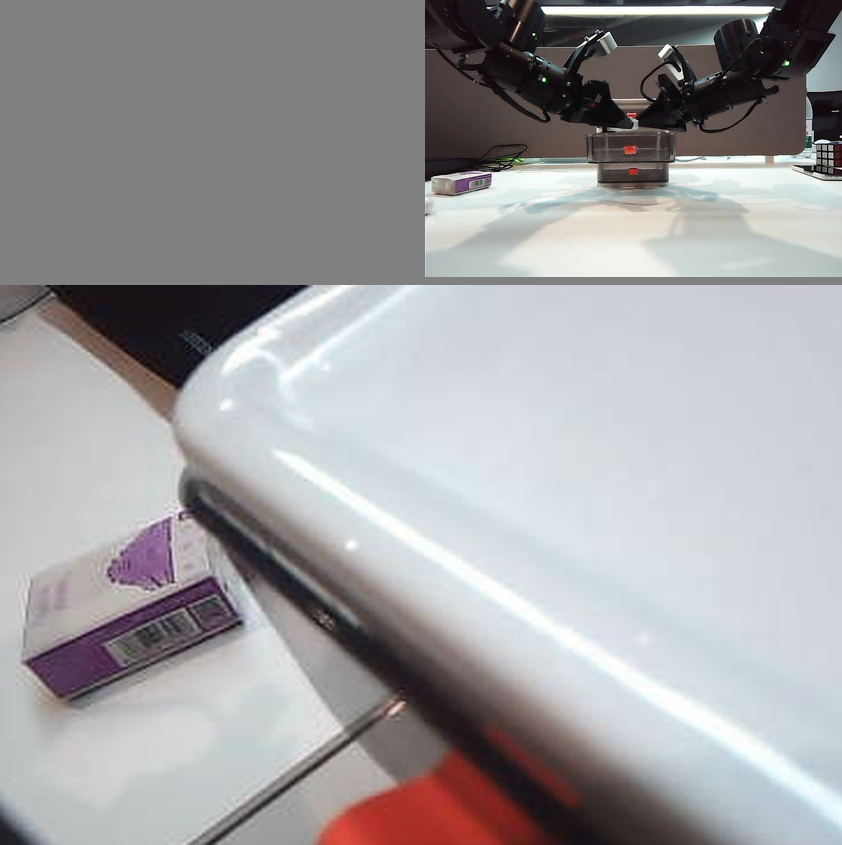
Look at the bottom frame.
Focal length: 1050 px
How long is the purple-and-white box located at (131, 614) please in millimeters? roughly 76 millimetres
